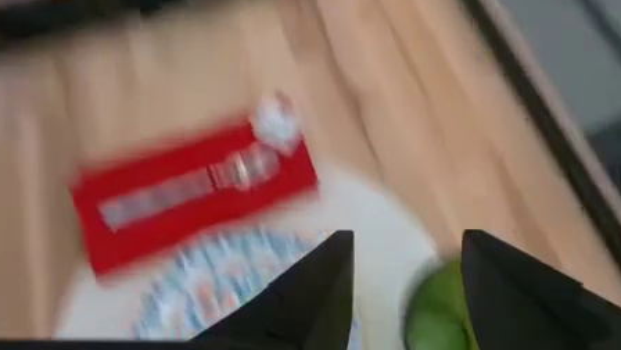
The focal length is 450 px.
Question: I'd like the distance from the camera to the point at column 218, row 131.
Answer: about 47.1 centimetres

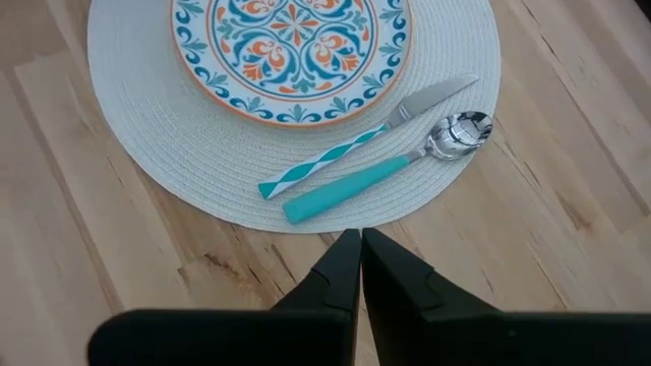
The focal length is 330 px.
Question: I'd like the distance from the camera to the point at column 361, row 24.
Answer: about 29.6 centimetres

